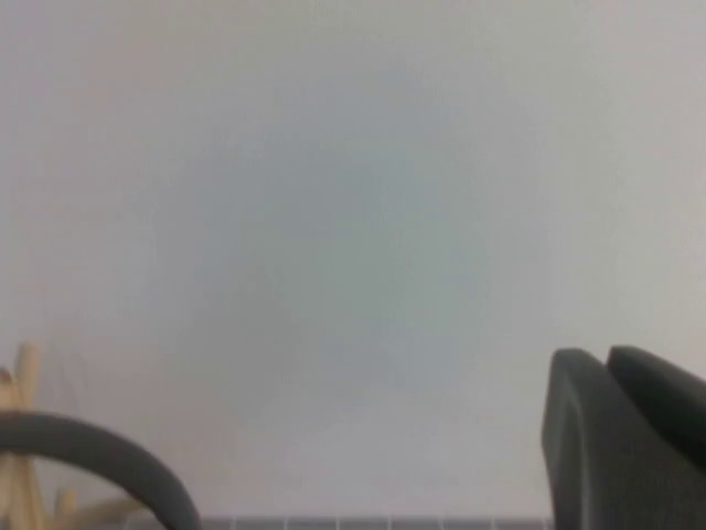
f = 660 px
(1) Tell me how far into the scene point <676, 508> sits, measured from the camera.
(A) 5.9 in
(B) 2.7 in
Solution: (B) 2.7 in
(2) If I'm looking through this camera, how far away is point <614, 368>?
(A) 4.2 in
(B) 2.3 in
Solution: (A) 4.2 in
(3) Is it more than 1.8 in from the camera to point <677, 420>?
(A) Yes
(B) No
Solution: (A) Yes
